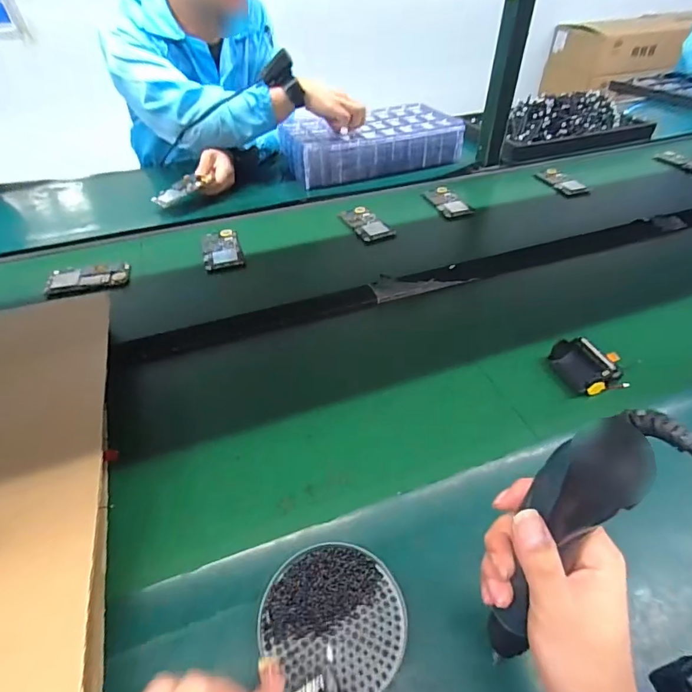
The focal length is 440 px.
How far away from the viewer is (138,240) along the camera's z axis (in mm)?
774

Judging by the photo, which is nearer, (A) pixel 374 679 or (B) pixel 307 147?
(A) pixel 374 679

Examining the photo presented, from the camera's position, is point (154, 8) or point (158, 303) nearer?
point (158, 303)

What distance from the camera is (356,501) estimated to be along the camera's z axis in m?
0.436

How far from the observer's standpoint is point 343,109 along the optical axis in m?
0.882

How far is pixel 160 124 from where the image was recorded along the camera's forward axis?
880 mm

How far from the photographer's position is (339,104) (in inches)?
34.54

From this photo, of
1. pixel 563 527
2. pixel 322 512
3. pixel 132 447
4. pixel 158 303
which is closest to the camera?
pixel 563 527

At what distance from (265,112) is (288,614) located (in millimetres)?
852

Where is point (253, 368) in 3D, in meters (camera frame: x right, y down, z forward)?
(-0.127, 0.031, 0.596)

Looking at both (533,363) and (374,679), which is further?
(533,363)

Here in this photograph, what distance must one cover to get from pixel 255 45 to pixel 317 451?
986 mm

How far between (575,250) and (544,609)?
68.1 cm

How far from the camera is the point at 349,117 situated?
89.4 centimetres

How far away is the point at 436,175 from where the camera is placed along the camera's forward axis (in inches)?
38.60

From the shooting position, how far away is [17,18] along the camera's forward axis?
1469mm

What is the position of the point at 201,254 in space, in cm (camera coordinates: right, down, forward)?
(-24.7, -15.6, 74.8)

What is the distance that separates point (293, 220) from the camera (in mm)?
843

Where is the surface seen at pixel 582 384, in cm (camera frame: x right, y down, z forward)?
(28.1, 4.5, 51.8)

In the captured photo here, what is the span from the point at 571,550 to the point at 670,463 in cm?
30.2

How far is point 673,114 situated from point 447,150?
0.833 metres

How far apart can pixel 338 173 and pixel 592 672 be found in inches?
35.35

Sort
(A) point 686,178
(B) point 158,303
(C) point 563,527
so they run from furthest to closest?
(A) point 686,178 → (B) point 158,303 → (C) point 563,527
